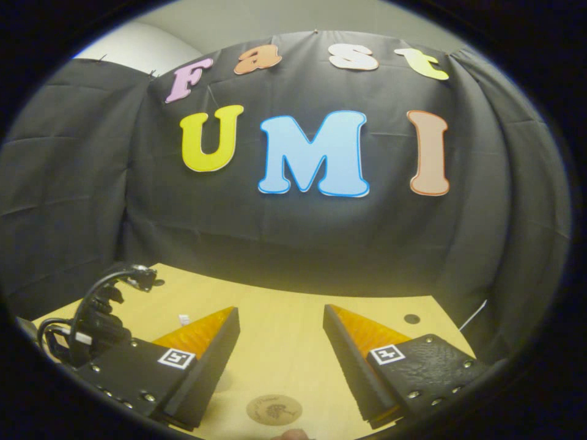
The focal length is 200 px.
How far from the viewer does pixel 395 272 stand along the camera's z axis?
54.7 cm

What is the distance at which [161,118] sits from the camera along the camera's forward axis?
745 mm

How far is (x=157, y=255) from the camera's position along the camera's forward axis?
2.566 ft

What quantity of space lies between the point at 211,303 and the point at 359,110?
0.804m

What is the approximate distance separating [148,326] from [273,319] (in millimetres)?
319

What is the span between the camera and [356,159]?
53.3cm

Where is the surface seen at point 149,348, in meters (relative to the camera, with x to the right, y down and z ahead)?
(-0.071, 0.074, 0.056)

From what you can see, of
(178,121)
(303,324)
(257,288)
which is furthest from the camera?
(178,121)

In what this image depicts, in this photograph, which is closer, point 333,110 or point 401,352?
point 401,352

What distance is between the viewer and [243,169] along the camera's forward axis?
2.220ft

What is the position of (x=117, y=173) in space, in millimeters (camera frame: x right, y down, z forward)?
(-988, -317, 737)

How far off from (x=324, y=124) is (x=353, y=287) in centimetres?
60.2

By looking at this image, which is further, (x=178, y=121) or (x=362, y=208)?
(x=178, y=121)

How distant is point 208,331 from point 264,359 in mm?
293

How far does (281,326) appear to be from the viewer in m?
0.404

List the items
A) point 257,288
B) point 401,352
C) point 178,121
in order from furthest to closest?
point 178,121 > point 257,288 > point 401,352

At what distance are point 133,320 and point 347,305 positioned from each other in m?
0.594

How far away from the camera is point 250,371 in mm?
244

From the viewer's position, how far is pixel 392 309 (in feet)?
1.541

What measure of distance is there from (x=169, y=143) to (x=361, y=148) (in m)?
0.849

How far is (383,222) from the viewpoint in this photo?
540 mm

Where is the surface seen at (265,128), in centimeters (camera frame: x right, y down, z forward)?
(-9.5, -37.6, 63.3)

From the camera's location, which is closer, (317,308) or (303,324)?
(303,324)
